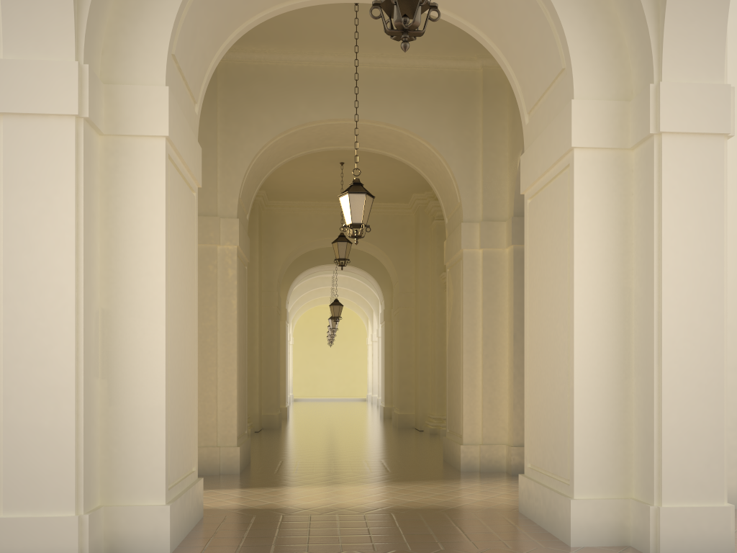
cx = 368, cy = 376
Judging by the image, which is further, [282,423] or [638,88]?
[282,423]

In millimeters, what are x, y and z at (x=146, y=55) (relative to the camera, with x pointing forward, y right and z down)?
(5398, -1901, -2756)

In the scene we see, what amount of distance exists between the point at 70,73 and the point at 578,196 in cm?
435

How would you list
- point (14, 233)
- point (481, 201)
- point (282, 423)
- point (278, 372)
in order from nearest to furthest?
point (14, 233)
point (481, 201)
point (278, 372)
point (282, 423)

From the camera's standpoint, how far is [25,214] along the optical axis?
16.2ft

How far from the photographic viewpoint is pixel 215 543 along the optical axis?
5.72m

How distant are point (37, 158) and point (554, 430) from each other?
16.7 ft

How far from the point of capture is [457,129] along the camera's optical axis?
10.1 meters

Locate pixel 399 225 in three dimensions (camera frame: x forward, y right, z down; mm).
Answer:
(18637, 904, -4474)

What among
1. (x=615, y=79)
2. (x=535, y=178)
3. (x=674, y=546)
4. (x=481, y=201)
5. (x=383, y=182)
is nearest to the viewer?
(x=674, y=546)

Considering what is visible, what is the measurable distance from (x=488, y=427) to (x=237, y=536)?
5216mm

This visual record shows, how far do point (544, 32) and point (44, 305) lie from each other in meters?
5.11

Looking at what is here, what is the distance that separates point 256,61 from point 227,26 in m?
3.71

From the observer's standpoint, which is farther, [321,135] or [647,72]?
[321,135]

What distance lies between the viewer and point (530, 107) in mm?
6739

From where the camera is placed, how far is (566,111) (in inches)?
227

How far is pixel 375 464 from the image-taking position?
10887 millimetres

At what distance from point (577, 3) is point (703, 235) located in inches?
93.7

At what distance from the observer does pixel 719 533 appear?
5317mm

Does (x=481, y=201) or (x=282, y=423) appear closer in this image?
(x=481, y=201)

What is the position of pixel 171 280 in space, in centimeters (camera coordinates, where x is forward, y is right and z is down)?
(563, -176, -86)

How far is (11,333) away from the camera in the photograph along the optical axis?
494 cm

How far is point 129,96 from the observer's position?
17.6 ft
